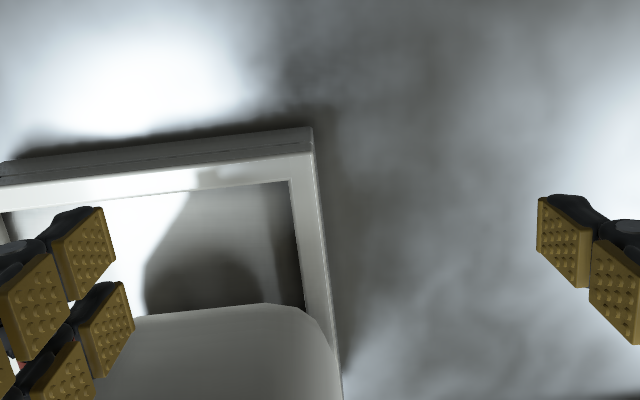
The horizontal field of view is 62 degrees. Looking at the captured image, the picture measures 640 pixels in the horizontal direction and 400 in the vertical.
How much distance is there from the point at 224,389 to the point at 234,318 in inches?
1.77

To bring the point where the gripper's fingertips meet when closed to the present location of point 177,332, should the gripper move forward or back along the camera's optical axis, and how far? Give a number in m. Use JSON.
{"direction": "forward", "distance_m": 0.054}

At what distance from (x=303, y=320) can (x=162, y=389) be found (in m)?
0.067

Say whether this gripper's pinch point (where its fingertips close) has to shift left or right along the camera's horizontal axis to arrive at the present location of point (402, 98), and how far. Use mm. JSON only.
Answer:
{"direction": "right", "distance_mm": 42}

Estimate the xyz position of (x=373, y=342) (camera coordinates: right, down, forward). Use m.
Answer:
(0.034, 0.090, 0.334)

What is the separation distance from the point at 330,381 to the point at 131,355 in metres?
0.080

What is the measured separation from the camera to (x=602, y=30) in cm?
27.0

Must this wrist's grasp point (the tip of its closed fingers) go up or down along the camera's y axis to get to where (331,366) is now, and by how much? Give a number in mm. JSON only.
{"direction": "down", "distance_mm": 56}

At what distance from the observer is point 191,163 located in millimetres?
238

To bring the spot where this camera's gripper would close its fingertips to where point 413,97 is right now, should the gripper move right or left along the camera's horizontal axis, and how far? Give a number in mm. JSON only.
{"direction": "right", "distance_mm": 48}

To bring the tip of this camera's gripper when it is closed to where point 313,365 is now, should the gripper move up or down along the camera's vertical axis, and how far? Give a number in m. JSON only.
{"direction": "down", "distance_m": 0.051}

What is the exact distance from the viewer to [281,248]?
0.891ft

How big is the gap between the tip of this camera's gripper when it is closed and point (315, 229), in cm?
8.0

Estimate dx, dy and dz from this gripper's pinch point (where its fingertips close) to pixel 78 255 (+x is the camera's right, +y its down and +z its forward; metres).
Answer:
(-0.067, 0.001, -0.026)

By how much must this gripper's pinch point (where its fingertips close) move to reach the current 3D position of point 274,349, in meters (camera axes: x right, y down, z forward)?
(-0.020, 0.044, 0.039)

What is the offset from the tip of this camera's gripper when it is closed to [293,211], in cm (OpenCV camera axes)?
(-1.4, -0.9, 7.7)

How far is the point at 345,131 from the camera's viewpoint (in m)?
0.286

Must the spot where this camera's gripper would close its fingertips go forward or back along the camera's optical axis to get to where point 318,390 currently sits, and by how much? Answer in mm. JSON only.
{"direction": "forward", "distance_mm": 29}

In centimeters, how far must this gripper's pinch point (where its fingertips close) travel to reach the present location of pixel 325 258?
8.8

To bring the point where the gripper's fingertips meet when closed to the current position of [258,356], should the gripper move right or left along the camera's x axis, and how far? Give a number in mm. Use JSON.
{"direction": "left", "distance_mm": 26}
